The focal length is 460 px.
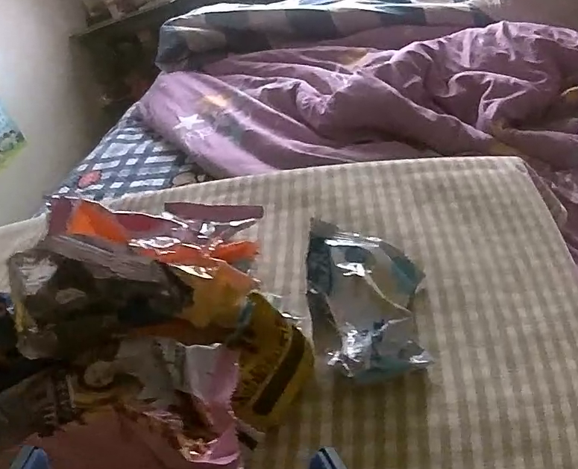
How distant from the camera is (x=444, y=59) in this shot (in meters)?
1.043

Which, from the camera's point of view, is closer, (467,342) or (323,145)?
(467,342)

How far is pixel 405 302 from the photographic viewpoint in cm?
23.9

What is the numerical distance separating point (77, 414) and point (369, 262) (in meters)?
0.160

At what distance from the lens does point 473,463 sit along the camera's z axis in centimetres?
17.2

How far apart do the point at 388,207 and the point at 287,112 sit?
890mm

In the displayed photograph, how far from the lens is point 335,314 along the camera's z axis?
21.0 cm

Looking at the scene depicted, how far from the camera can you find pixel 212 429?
0.160 meters

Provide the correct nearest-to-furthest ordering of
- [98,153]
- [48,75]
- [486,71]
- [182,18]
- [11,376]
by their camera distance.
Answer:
1. [11,376]
2. [486,71]
3. [98,153]
4. [182,18]
5. [48,75]

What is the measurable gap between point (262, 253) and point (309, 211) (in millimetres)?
52

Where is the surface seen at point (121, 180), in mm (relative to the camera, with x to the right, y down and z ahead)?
(-437, -157, 1173)

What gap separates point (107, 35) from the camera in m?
2.587

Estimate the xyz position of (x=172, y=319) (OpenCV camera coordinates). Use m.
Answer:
(-0.049, 0.035, 0.185)

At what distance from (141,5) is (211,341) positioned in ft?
9.648

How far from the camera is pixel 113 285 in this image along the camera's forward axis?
0.569ft

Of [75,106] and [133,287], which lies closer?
[133,287]

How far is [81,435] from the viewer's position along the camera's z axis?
153 mm

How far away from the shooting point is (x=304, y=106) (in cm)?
108.3

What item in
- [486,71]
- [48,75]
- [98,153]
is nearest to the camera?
[486,71]

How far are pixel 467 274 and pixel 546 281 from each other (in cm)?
5.1

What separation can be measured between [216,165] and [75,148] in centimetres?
171.6

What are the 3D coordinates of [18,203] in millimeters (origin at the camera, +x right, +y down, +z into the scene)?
(-1280, -202, 1948)
